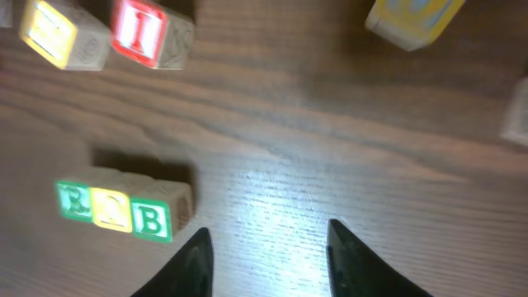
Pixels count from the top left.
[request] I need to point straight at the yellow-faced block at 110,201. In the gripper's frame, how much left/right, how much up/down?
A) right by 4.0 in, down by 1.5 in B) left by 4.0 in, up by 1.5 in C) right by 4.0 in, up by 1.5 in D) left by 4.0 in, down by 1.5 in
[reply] D
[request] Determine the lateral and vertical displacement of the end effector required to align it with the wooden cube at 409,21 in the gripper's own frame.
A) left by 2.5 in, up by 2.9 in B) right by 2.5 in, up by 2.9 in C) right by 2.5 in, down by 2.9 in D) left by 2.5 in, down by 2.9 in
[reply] B
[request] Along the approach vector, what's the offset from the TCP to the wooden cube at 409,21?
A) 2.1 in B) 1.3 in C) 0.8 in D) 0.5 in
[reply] A
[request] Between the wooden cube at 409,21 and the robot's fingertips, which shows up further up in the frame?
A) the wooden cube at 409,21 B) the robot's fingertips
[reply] A
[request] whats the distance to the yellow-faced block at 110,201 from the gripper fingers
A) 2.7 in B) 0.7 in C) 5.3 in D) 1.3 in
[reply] C
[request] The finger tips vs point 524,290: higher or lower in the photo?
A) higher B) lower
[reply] A
